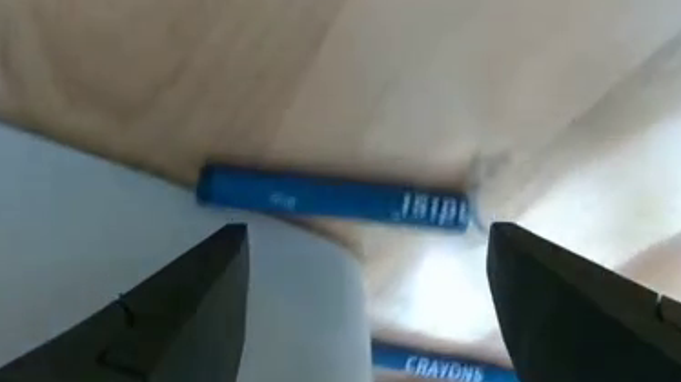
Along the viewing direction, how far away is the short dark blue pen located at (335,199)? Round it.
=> About 11 centimetres.
